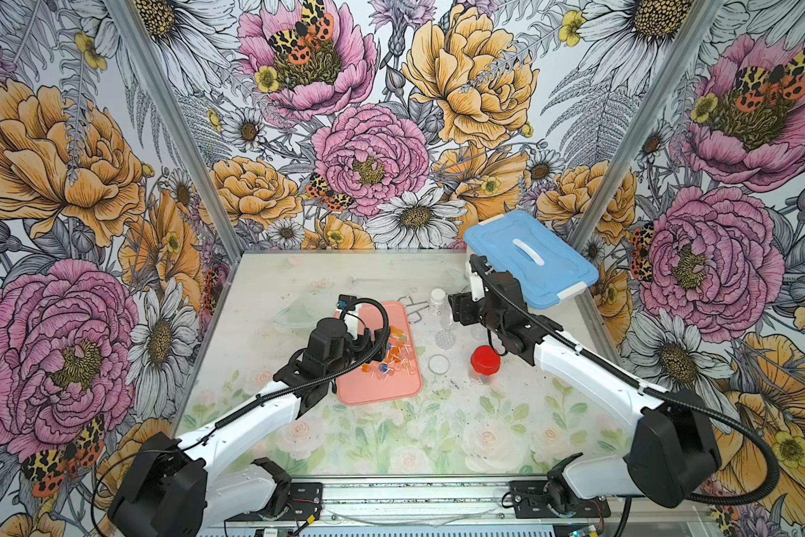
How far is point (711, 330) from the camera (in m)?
0.74
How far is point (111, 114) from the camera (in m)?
0.71
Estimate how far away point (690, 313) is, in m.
0.80
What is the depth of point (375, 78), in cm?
85.4
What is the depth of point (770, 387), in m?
0.63
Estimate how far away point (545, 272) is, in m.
0.95
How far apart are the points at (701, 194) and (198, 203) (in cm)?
127.5
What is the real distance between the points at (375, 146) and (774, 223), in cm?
85.8
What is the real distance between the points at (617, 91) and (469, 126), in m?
0.36
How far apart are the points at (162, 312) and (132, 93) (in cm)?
49.8
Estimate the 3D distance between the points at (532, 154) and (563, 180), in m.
0.15
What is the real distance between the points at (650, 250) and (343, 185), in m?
0.86
